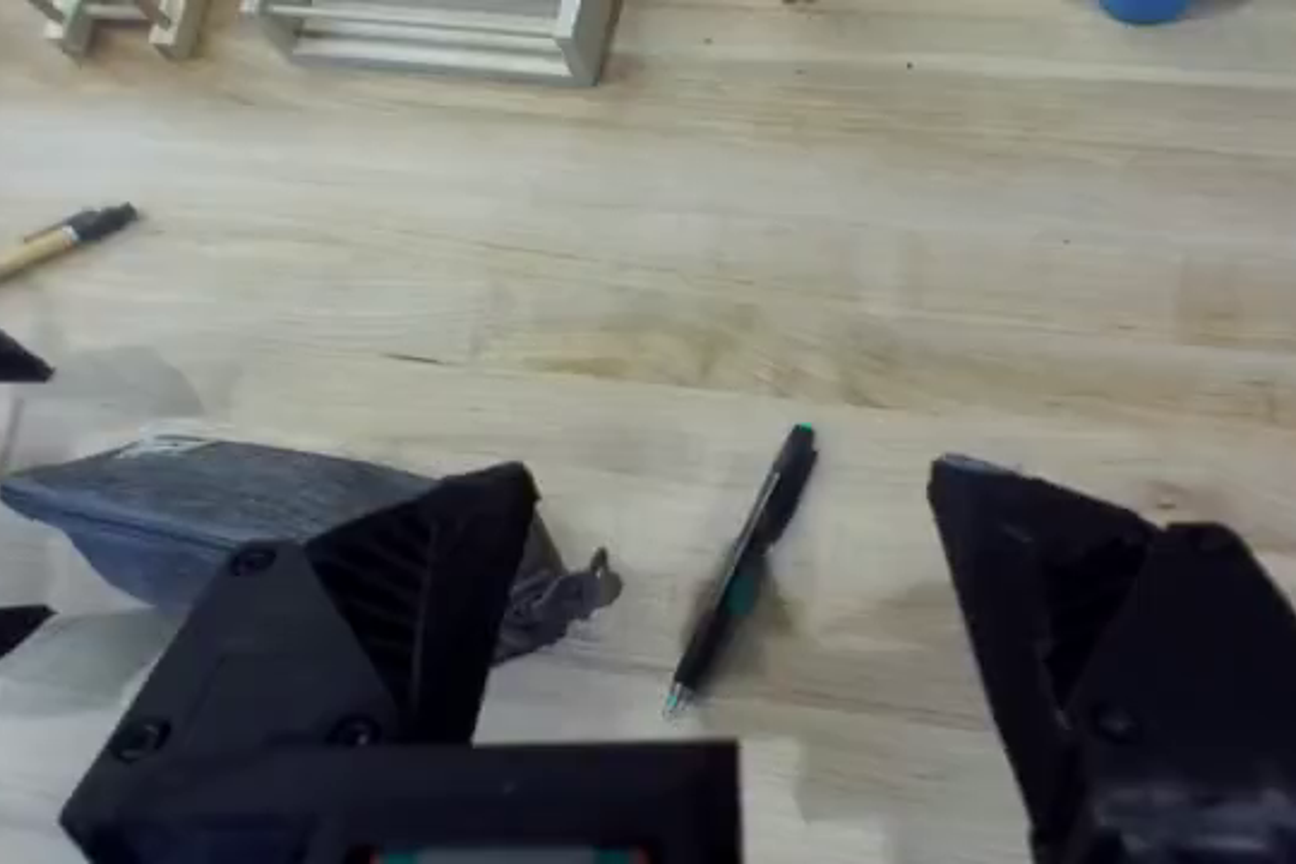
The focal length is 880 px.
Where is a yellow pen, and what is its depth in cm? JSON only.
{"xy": [44, 243], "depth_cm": 47.7}
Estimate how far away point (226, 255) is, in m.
0.47
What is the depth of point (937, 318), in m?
0.42
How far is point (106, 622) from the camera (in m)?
0.43
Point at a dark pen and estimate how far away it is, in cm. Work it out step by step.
Pixel: (745, 565)
Opposite edges: (681, 709), (810, 427)
Size in pixels = sqrt((810 - 681)^2 + (709 - 427)^2) = 310 px
Real size ≈ 13.8 cm
Depth = focal length * real size / size in pixels = 880 * 13.8 / 310 = 39.2 cm
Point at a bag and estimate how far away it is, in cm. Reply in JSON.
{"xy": [212, 502], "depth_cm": 35.3}
